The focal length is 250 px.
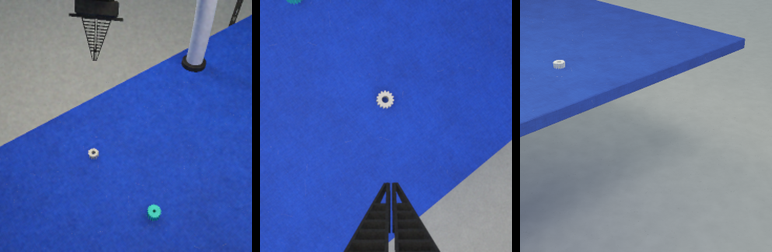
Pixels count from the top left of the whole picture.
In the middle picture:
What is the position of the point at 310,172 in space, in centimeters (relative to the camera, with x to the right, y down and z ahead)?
(-12.0, 7.4, 39.1)

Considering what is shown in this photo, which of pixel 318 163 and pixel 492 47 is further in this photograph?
pixel 492 47

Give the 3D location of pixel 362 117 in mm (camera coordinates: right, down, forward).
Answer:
(-39, -13, 401)

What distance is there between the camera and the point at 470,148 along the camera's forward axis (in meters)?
0.414

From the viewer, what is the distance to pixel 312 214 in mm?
389

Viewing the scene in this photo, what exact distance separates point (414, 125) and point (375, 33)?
6.55 inches

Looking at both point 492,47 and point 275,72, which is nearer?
point 275,72

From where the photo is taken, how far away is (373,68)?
40.5cm

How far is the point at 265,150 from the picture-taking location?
38.7 cm

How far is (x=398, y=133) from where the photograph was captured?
405 mm

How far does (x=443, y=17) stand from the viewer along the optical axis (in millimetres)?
418

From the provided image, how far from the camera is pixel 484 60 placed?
421mm

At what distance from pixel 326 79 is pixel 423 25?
188 millimetres

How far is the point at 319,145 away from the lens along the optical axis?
0.394 m

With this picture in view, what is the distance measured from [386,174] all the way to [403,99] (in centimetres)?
12.7

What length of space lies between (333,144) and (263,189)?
0.413ft
